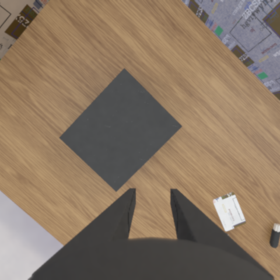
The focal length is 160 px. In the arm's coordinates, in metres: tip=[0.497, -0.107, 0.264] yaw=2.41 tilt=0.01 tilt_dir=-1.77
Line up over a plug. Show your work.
Plug: at (275, 235)
Where the gripper would land: (154, 153)
Error right in the image ~ 0.287 m
Error up in the image ~ -0.202 m
Image right, in the arm's axes = (cos(yaw), sin(yaw)) = (cos(2.41), sin(2.41)) = (-0.744, 0.668)
Image up, in the arm's axes = (-sin(yaw), cos(yaw)) = (-0.668, -0.744)
Move = error right * image right + error up * image up = 0.287 * (-0.744, 0.668) + (-0.202) * (-0.668, -0.744) = (-0.079, 0.342) m
Target = tip + move = (0.497, -0.107) + (-0.079, 0.342) = (0.418, 0.235) m
Length of the move = sqrt((-0.079)**2 + 0.342**2) = 0.351 m
Lined up before the move (within 0.02 m)? 0.351 >= 0.02, so no
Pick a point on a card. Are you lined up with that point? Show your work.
Card: at (229, 211)
Where the gripper would land: (154, 153)
Error right in the image ~ 0.182 m
Error up in the image ~ -0.151 m
Image right, in the arm's axes = (cos(yaw), sin(yaw)) = (cos(2.41), sin(2.41)) = (-0.744, 0.668)
Image up, in the arm's axes = (-sin(yaw), cos(yaw)) = (-0.668, -0.744)
Move = error right * image right + error up * image up = 0.182 * (-0.744, 0.668) + (-0.151) * (-0.668, -0.744) = (-0.035, 0.234) m
Target = tip + move = (0.497, -0.107) + (-0.035, 0.234) = (0.462, 0.127) m
Length of the move = sqrt((-0.035)**2 + 0.234**2) = 0.237 m
Lined up (within 0.02 m)? 0.237 >= 0.02, so no
